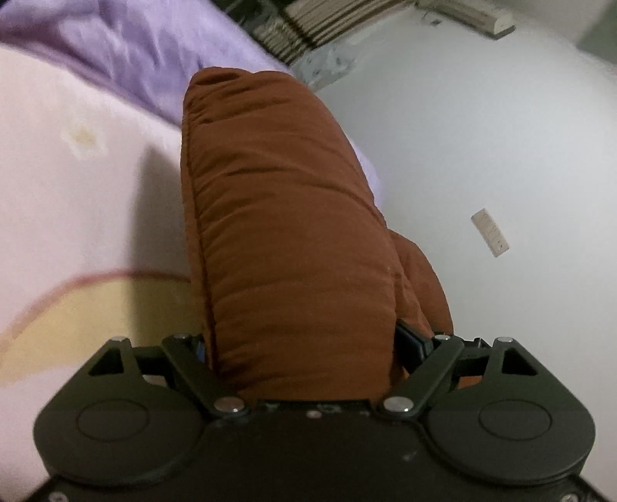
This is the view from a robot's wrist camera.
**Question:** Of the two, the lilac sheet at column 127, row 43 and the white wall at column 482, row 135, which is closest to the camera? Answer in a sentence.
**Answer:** Between the white wall at column 482, row 135 and the lilac sheet at column 127, row 43, the nearer to the camera turns out to be the lilac sheet.

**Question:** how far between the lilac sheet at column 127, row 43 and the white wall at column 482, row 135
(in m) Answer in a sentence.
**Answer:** The actual distance between the lilac sheet at column 127, row 43 and the white wall at column 482, row 135 is close to 1.71m.

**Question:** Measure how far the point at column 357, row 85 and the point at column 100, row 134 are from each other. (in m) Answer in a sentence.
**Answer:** The point at column 357, row 85 and the point at column 100, row 134 are 2.13m apart.

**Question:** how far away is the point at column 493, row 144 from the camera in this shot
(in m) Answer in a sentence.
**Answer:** The point at column 493, row 144 appears at a camera distance of 1.32m.

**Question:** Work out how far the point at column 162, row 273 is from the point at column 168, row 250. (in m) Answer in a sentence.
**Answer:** Measured point to point, the point at column 162, row 273 and the point at column 168, row 250 are 0.03m apart.

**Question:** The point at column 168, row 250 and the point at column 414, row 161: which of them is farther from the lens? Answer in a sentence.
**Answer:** Of the pair the point at column 168, row 250 and the point at column 414, row 161, the one farther out is the point at column 414, row 161.

